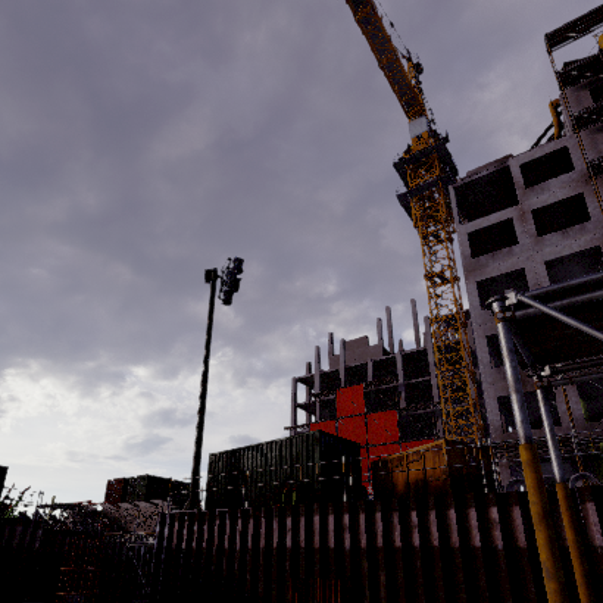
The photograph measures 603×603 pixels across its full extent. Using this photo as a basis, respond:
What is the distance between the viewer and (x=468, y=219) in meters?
39.2

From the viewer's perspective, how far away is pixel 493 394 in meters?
28.0

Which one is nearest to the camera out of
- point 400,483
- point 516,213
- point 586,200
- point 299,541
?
point 299,541

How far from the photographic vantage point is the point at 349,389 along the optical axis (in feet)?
194

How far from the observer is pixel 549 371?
435 centimetres

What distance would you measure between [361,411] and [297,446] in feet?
138

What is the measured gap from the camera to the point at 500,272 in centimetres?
3133

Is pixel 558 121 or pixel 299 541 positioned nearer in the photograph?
pixel 299 541

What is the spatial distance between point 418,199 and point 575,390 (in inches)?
1240

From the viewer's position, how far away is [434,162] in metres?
53.7

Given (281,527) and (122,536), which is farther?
(122,536)

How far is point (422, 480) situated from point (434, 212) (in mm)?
44807

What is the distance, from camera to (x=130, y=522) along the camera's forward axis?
33.7 m

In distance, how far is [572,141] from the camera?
108ft

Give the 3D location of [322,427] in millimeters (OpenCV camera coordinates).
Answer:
(2697, 16218, 58729)

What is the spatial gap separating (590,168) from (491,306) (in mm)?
31159

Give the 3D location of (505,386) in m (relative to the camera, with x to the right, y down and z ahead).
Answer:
(11.87, 5.09, 27.83)

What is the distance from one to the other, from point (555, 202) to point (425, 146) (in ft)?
85.0

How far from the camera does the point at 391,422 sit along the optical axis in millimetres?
54043

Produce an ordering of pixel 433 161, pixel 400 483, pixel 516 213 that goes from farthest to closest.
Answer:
pixel 433 161, pixel 516 213, pixel 400 483

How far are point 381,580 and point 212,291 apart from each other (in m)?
14.5

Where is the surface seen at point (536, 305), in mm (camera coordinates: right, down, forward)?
(1511, 44, 3151)

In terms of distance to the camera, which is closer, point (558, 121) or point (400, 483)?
point (400, 483)
